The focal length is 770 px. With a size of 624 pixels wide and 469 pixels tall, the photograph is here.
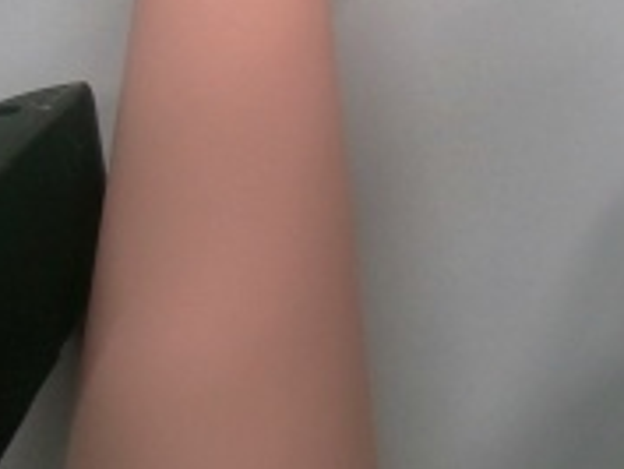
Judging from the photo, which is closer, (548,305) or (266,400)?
(266,400)

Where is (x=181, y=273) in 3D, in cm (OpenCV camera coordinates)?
(-1.2, 0.4, 7.6)

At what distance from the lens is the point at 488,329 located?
0.097m

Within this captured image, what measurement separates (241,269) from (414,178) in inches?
1.43

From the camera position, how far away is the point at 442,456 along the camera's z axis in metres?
0.093

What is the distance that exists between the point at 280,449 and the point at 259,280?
0.016 meters

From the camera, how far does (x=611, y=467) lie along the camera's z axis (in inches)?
3.62

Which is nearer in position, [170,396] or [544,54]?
[170,396]

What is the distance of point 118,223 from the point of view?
2.98 inches

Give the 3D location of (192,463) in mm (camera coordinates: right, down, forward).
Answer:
(-10, 19, 67)

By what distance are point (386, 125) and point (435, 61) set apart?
13mm

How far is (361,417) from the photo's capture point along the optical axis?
2.93 inches

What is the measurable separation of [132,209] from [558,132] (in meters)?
0.061

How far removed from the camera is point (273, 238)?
0.257ft

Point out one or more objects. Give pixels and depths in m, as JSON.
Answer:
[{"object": "pink brush", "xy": [230, 280], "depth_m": 0.076}]

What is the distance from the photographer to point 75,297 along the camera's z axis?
0.287 ft

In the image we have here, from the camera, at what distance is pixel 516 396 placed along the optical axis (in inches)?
3.73

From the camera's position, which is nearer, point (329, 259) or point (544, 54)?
point (329, 259)
